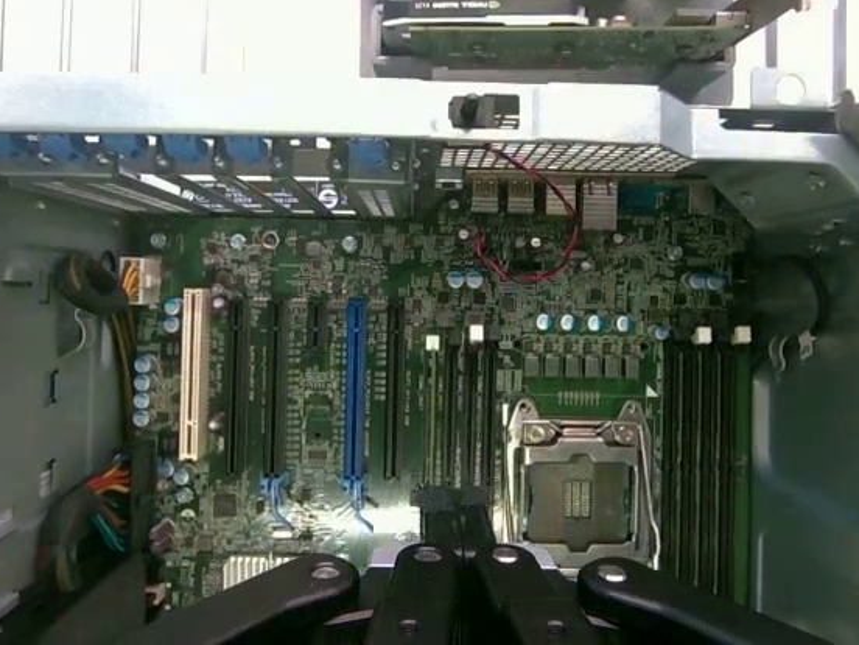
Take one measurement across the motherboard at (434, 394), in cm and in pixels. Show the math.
Actual size: about 32.1 cm
Edge pixels: (137, 399), (747, 389)
Apparent size = sqrt((747 - 137)^2 + (399 - 389)^2) = 610 px
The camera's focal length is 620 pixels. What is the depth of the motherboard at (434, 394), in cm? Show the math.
Depth = focal length * actual size / apparent size = 620 * 32.1 / 610 = 32.6 cm
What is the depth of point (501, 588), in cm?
9.0
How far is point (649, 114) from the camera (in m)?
0.175
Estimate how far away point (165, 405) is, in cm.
32.3
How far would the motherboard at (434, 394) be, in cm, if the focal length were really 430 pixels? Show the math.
Depth = focal length * actual size / apparent size = 430 * 32.1 / 610 = 22.6 cm
